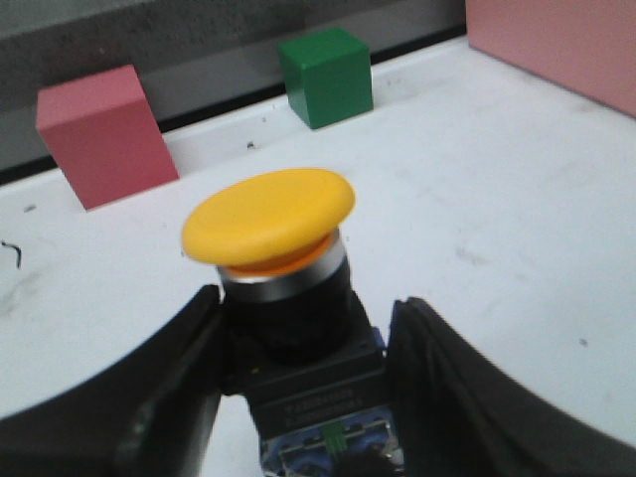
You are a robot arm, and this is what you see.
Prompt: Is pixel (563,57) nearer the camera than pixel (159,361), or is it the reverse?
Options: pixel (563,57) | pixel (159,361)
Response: pixel (159,361)

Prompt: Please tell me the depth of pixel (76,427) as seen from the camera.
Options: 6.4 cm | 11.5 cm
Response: 6.4 cm

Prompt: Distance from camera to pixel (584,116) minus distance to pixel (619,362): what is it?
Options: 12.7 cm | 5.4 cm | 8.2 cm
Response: 12.7 cm

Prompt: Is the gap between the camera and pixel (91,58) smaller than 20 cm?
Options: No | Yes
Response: No

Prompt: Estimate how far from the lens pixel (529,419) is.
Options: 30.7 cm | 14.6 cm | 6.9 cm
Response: 6.9 cm

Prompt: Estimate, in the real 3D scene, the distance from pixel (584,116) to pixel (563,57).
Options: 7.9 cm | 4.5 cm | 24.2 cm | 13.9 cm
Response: 4.5 cm

